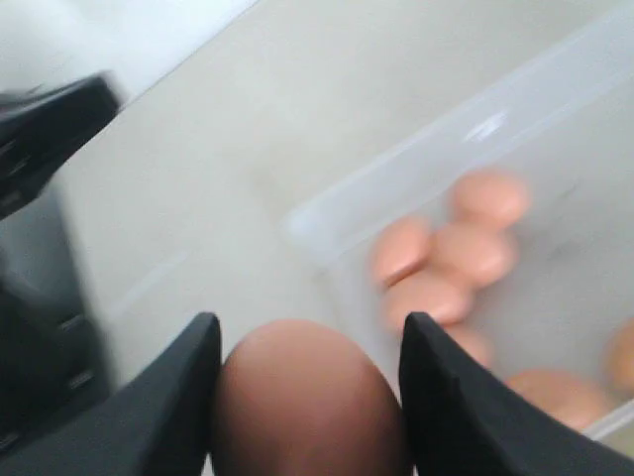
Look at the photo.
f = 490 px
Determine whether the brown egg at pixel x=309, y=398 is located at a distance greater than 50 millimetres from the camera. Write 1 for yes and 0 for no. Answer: 1
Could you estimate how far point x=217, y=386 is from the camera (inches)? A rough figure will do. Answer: Approx. 4 inches
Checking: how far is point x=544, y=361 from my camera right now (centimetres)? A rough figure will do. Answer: Approx. 32 centimetres
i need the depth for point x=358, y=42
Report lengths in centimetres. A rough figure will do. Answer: Approx. 64 centimetres
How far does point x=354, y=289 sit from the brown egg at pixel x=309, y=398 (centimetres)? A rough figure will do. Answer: Approx. 33 centimetres
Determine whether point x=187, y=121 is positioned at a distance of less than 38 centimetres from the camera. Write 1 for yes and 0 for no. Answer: 0
